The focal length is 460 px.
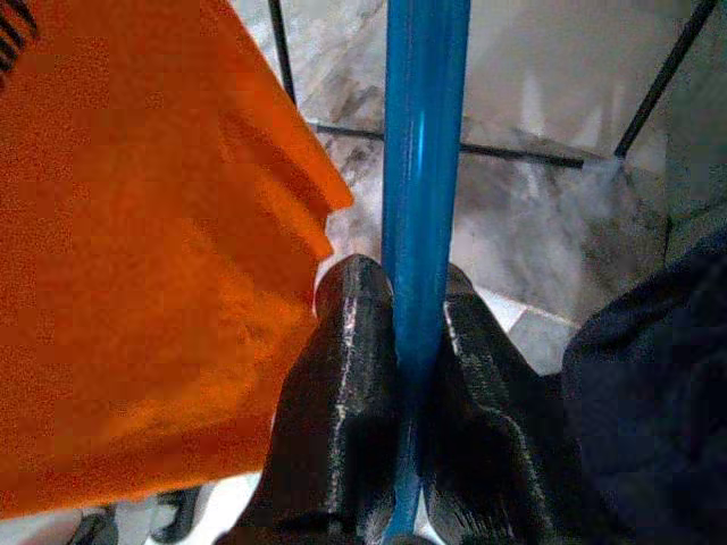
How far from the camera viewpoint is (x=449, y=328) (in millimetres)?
70

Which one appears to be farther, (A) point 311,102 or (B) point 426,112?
(A) point 311,102

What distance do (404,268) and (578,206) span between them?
0.825 m

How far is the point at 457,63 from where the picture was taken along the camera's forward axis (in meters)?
0.061

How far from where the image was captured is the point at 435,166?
0.062 metres

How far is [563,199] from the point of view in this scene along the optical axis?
799mm

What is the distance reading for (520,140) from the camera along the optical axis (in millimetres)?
834

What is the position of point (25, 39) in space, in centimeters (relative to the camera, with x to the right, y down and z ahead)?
(-14.7, -10.0, 20.3)

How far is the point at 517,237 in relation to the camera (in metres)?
0.792

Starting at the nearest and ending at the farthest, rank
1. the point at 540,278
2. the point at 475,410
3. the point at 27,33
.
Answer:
the point at 475,410 → the point at 27,33 → the point at 540,278

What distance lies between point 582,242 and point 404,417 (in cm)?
79.8

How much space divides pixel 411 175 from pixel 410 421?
0.123 feet

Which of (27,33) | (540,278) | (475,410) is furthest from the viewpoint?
(540,278)

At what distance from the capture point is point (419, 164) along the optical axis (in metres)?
0.062

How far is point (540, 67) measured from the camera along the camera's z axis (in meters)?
0.859

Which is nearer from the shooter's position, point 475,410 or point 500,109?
point 475,410

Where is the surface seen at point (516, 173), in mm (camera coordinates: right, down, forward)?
(275, -169, 819)

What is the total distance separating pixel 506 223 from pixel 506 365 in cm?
77.7

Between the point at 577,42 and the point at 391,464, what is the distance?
0.997 metres

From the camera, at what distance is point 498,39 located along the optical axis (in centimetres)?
88.0

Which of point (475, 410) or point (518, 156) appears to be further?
point (518, 156)

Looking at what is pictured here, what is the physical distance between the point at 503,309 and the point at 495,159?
0.891ft

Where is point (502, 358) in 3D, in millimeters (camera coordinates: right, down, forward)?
(20, 13, 65)
